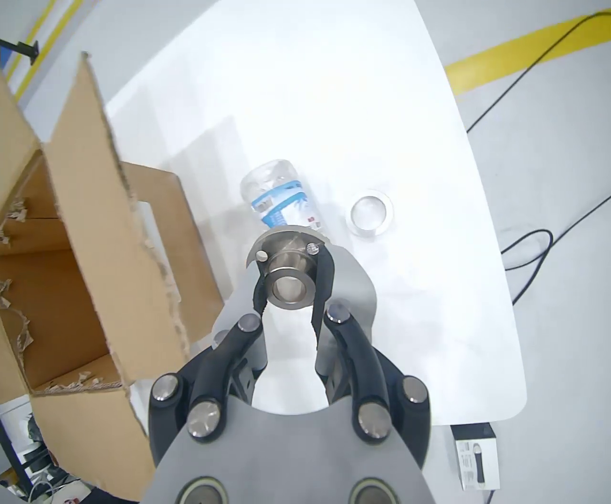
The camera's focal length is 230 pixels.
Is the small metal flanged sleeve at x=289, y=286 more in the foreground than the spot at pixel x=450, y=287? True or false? True.
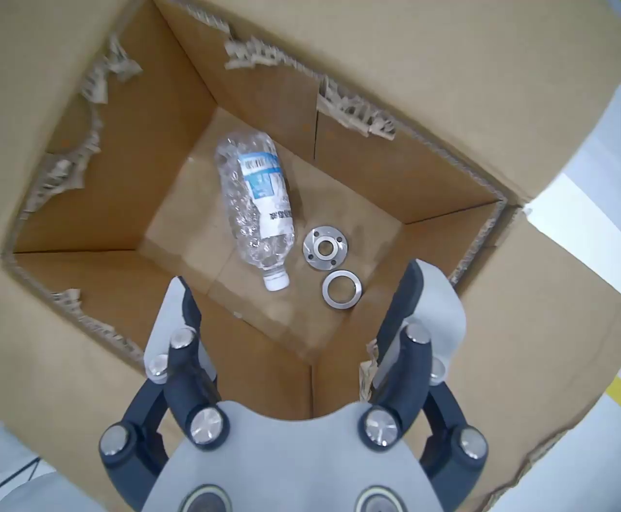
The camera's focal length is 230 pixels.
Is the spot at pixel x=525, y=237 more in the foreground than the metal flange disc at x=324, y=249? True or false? True.
